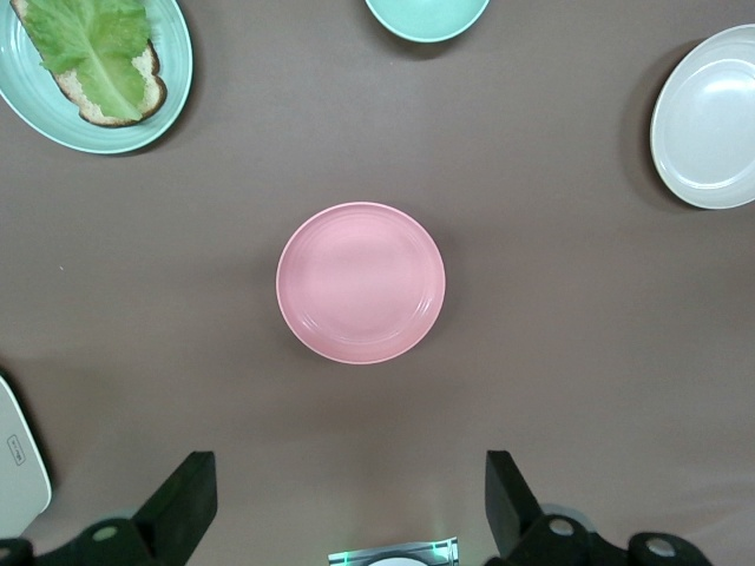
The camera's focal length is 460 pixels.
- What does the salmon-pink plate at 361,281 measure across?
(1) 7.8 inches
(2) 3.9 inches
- (1)
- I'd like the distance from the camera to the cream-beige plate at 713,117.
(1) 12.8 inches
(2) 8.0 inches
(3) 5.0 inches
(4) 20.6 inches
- (4)
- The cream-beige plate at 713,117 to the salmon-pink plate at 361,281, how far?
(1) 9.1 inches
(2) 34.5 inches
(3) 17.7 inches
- (3)
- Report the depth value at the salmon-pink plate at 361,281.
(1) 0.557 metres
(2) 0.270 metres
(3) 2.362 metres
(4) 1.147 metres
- (1)
